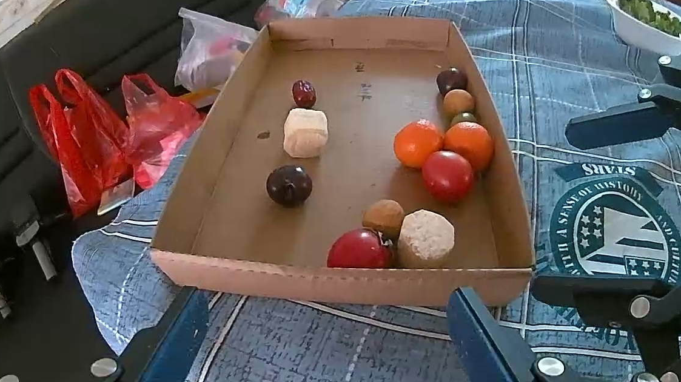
The vector from the dark round fruit at (289, 184) to the box at (222, 236) has a length of 5 cm.
Relative to the camera, the dark round fruit at (289, 184) sits at a depth of 23 cm.
From the image, the width of the dark round fruit at (289, 184) is estimated at 3 cm.
